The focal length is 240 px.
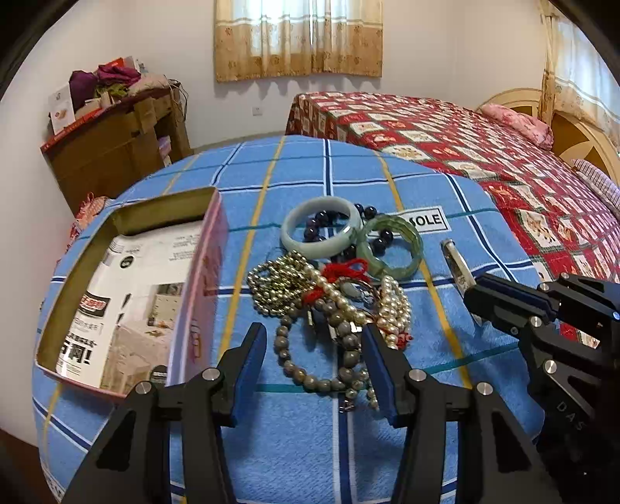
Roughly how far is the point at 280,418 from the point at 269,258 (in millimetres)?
131

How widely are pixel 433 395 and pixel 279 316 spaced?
122mm

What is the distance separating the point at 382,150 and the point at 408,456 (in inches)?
20.09

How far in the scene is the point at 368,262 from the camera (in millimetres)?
177

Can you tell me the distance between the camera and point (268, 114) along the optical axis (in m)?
1.843

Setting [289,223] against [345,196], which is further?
[345,196]

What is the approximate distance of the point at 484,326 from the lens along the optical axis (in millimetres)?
134

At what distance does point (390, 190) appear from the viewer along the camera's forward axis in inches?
10.45

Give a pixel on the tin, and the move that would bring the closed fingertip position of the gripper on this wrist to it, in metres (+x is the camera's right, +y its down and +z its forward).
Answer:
[202, 279], offset (-0.075, -0.026, 0.020)

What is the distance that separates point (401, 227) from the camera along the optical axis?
8.27 inches

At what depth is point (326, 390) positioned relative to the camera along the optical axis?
4.98 inches

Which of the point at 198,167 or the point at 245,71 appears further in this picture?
the point at 245,71

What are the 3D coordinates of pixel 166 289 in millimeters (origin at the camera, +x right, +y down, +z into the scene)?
(-129, 19, 182)

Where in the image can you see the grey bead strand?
[344,340]

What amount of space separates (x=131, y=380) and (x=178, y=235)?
159 millimetres

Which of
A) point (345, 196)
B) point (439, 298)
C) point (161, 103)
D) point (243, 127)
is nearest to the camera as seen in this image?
point (439, 298)

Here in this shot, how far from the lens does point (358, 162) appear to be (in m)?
0.314

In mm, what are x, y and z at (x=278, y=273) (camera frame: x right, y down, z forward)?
(-26, 5, 183)

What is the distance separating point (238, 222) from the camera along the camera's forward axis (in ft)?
0.794
